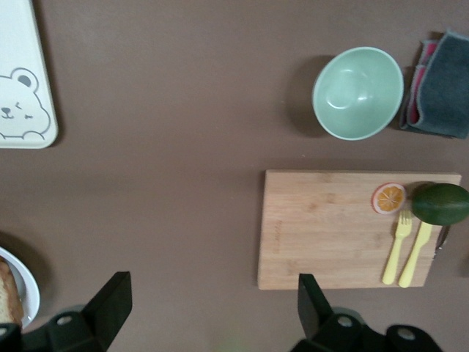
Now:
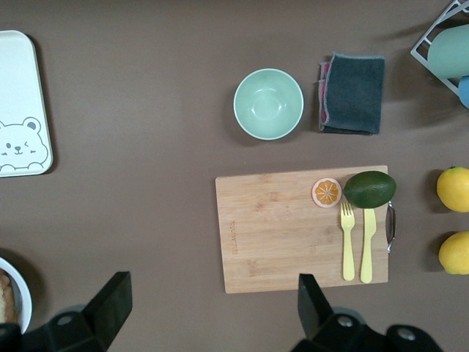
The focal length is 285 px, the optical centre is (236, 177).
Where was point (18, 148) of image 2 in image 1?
[7, 110]
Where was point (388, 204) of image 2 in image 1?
hidden
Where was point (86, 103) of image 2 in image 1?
[105, 56]
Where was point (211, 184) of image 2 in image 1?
[259, 176]
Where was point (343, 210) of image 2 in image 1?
[402, 218]
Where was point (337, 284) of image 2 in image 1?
[372, 286]
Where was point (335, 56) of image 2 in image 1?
[448, 36]
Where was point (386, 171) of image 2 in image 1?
[459, 181]
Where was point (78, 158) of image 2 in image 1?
[93, 130]
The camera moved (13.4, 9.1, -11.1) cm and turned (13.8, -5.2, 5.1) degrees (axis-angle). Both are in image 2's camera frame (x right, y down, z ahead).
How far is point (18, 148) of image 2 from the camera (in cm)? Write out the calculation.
Same point in image 1: (7, 110)
Lens distortion: small
With the camera's turn undone = (7, 110) rotated by (-13.8, 5.2, -5.1) degrees = (49, 200)
Parallax in y = 200 - 148 = 52 px
Pixels from centre = 200 - 177 = 23 px
Depth = (focal length × move down - pixels from centre × move ahead) / parallax = (285 × 9.1 - 23 × (-11.1)) / 52 = (2593.5 - (-255.3)) / 52 = 2848.8 / 52 = 54.8 cm
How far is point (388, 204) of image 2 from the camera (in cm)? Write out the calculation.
Same point in image 1: hidden, so can't triangulate
Depth ≈ 55.2 cm
